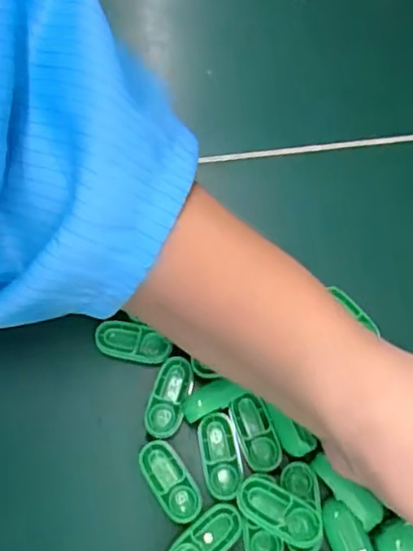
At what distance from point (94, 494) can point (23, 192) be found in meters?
0.13

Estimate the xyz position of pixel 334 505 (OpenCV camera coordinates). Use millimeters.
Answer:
(52, 91, 252)

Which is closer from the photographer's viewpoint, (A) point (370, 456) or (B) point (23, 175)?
(A) point (370, 456)

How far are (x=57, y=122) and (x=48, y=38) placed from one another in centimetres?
3.4

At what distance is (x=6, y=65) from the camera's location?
20.3cm

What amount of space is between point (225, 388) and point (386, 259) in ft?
0.57

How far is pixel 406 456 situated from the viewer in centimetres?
17.6

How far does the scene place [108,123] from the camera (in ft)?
0.70

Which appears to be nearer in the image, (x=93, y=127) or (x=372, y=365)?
(x=372, y=365)

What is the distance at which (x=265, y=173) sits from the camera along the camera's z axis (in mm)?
330

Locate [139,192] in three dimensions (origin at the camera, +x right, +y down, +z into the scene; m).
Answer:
(-0.023, -0.030, 0.213)

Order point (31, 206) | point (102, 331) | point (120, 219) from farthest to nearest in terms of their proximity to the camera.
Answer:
point (102, 331), point (31, 206), point (120, 219)

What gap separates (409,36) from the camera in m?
0.36

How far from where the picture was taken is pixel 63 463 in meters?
0.28

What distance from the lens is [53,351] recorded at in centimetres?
28.4

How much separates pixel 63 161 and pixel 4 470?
0.14 m

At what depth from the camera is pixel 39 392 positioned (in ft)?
0.92

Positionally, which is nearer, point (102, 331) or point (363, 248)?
point (102, 331)

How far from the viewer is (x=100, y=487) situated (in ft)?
0.90

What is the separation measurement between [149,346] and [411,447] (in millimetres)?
134

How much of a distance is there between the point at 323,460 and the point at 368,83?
9.14 inches

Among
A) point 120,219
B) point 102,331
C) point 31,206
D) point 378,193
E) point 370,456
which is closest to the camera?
point 370,456

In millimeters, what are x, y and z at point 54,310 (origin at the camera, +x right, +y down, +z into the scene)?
(-59, 13, 241)
